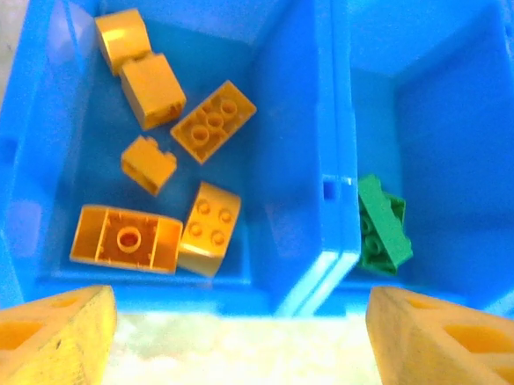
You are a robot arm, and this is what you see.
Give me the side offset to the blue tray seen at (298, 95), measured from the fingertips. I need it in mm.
Right 34mm.
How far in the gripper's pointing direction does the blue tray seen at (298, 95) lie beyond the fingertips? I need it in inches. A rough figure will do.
About 6in.
